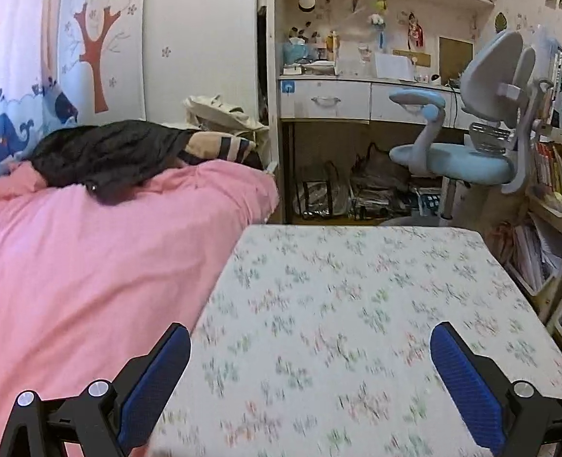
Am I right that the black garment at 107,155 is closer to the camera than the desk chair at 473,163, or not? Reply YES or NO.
NO.

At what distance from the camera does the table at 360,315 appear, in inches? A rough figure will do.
Approximately 15in.

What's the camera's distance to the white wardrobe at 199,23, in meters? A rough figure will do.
Approximately 1.13m.

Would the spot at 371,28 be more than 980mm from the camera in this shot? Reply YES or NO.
YES.

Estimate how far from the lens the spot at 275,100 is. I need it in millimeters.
Approximately 1247mm.

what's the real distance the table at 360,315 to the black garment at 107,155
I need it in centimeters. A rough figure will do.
Approximately 90cm.

